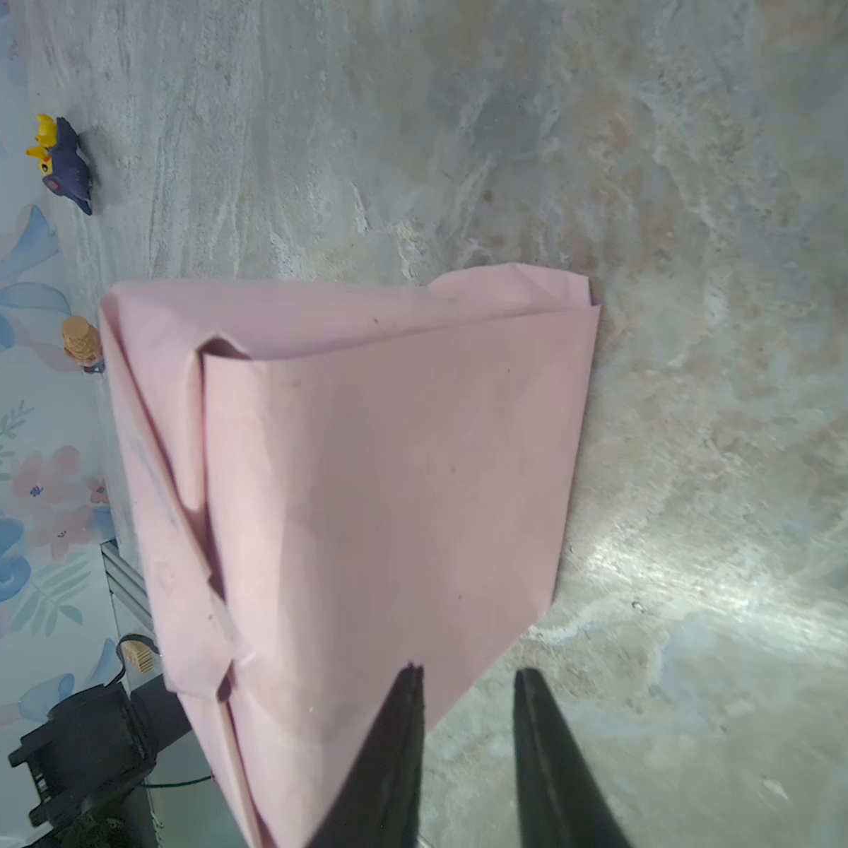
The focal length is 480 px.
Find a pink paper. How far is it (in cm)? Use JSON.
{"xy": [351, 428], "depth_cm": 10.5}
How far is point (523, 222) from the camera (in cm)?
19.7
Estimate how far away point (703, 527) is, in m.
0.178
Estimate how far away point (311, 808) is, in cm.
12.3
